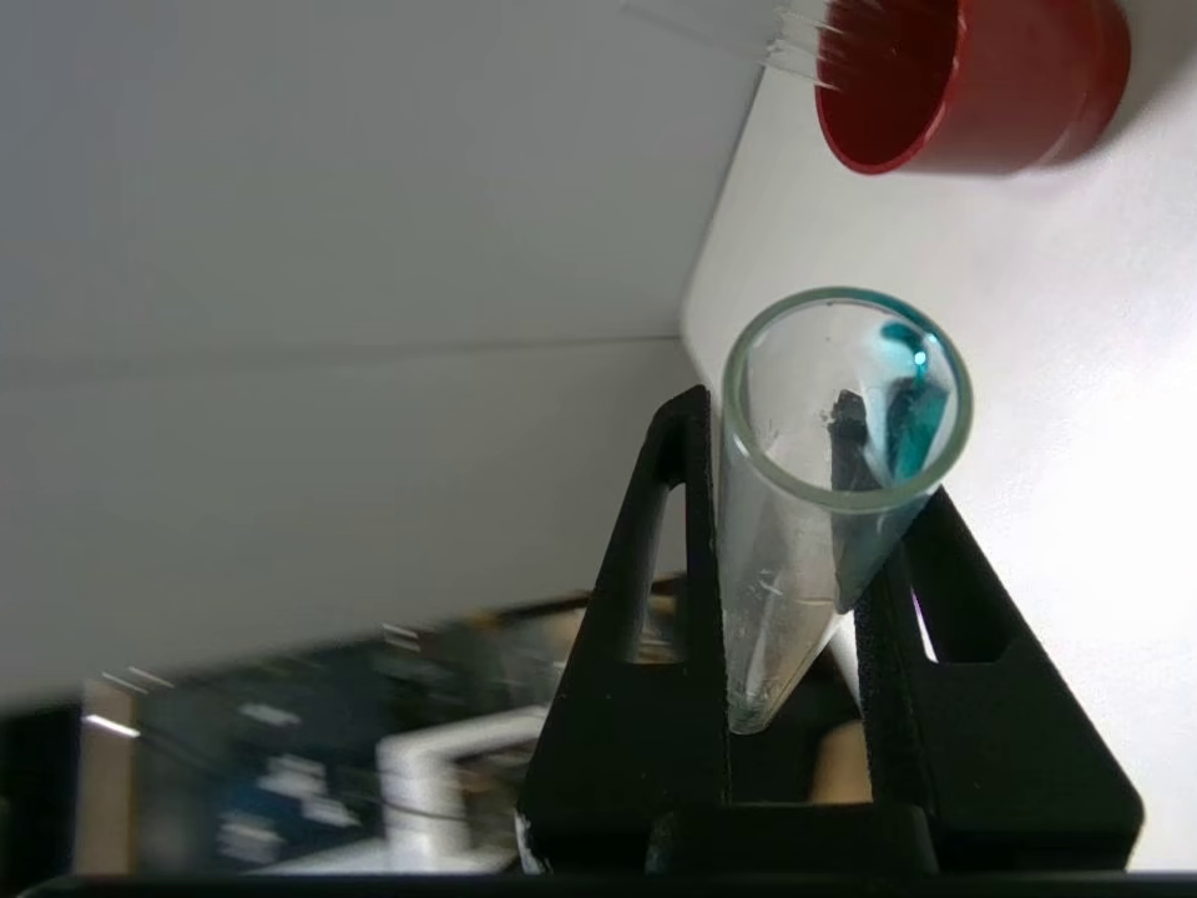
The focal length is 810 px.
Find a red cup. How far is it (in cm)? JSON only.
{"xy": [976, 82], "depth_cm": 26.1}
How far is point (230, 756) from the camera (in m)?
2.976
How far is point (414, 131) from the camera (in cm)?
46.9
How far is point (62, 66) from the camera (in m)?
0.379
